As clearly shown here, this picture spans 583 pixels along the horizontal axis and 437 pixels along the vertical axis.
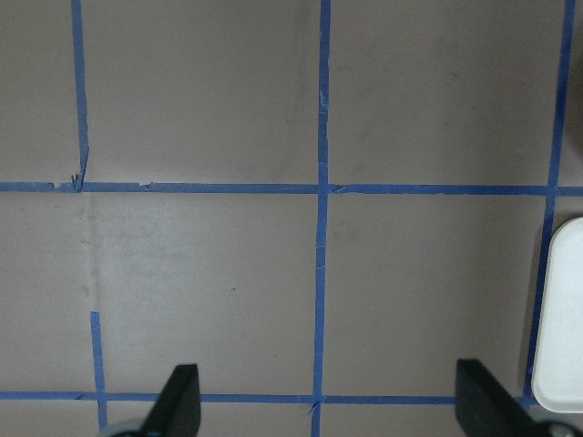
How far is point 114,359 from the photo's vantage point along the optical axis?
0.474 metres

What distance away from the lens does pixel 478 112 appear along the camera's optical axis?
0.425m

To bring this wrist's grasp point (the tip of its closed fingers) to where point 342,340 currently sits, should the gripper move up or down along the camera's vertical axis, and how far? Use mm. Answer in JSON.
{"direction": "down", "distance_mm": 77}

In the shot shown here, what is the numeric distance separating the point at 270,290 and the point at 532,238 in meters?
0.284

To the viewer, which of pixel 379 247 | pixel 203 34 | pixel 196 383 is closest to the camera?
pixel 196 383

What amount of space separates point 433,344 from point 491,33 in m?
0.328

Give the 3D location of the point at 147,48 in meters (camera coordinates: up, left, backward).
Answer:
(0.167, 0.144, -0.415)

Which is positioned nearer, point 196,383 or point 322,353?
point 196,383

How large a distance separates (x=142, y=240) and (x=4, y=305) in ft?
0.571

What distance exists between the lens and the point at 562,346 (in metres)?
0.467

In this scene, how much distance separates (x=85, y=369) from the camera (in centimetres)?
47.6

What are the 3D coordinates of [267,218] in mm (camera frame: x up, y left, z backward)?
(0, 27, -445)

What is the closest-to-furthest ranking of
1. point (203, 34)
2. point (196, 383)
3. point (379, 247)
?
point (196, 383) < point (203, 34) < point (379, 247)

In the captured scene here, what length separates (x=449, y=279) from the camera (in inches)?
17.95

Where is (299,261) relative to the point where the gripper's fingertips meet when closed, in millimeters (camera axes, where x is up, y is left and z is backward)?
(11, 6, -293)

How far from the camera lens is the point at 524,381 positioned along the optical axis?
477mm

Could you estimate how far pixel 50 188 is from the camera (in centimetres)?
44.0

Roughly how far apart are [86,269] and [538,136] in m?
0.492

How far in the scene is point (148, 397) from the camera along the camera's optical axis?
482mm

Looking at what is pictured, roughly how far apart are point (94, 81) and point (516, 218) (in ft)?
1.491

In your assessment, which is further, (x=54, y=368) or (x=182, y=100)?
(x=54, y=368)

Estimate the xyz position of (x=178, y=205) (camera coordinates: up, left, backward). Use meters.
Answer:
(0.014, 0.120, -0.443)

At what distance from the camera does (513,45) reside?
41.3 centimetres

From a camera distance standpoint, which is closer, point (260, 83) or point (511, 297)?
point (260, 83)

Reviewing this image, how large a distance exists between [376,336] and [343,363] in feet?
0.158

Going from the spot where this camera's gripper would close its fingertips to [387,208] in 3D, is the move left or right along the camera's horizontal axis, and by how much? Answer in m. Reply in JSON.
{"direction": "right", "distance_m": 0.087}

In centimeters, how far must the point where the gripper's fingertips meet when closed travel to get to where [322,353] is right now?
32.6
